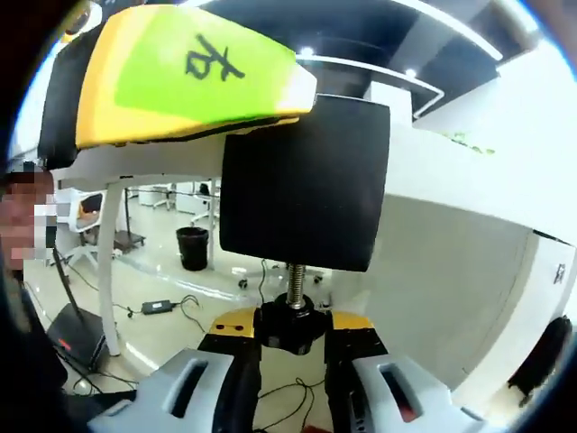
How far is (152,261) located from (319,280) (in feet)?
4.505

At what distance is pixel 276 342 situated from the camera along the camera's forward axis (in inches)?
3.30

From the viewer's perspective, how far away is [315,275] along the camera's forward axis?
143.3cm

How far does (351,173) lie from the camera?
0.167 feet

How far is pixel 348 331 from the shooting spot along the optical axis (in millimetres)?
76

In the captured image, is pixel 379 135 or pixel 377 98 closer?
pixel 379 135

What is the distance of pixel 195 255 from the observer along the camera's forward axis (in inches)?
49.47

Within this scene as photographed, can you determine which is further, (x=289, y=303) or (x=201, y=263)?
(x=201, y=263)

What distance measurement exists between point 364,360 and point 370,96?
11.355ft

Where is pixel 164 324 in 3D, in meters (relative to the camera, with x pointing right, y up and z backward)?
(-0.654, -0.531, -0.664)

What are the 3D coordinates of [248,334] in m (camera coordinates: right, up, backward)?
(-0.022, -0.054, -0.075)

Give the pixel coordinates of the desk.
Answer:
[469,180]

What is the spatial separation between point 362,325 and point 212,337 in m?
0.072

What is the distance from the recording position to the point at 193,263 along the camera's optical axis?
1260 millimetres

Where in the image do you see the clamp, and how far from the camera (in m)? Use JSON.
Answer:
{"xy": [302, 184], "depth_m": 0.053}

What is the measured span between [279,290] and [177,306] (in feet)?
2.158

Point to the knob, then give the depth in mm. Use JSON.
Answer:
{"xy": [291, 327], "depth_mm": 83}

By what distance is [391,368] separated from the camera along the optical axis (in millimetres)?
46

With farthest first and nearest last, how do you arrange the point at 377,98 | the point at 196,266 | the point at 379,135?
1. the point at 377,98
2. the point at 196,266
3. the point at 379,135

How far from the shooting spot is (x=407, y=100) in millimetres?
2459
